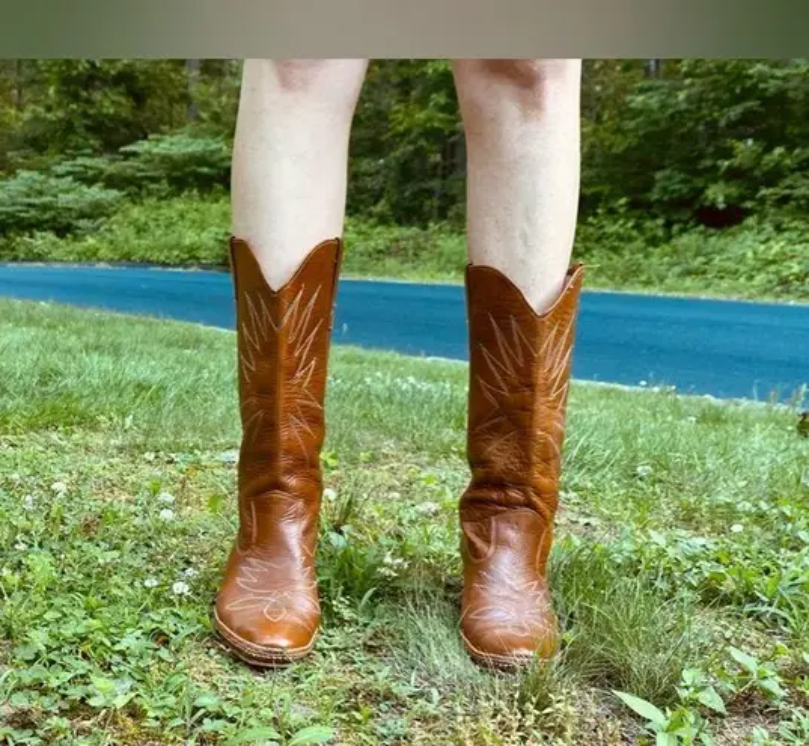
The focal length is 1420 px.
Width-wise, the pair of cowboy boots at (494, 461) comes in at 1.0 feet.
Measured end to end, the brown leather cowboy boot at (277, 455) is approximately 1.3 feet.
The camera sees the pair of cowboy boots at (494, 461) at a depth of 4.3 feet.
